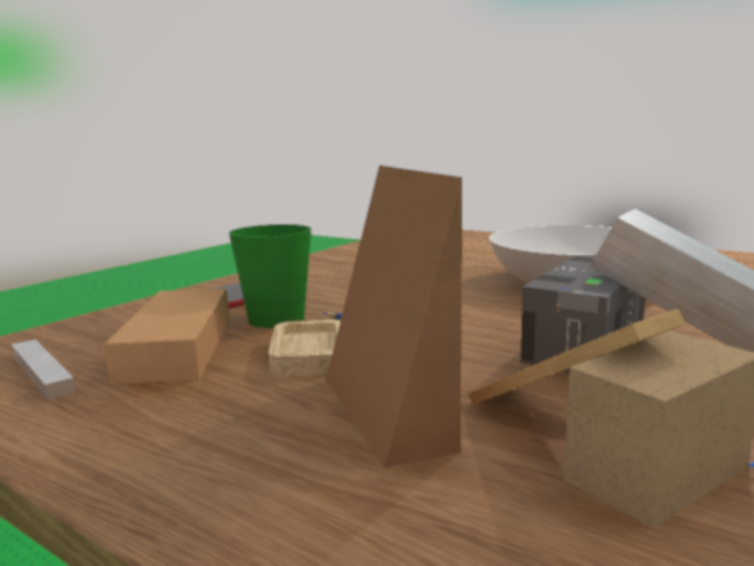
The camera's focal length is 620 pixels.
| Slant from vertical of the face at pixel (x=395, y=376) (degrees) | 17 deg |
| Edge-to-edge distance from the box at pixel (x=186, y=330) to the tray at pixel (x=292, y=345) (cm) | 5.2 cm |
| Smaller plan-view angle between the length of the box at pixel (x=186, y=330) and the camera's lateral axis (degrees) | 85 deg |
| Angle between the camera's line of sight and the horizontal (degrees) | 14 deg |
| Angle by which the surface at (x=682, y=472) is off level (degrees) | 90 deg |
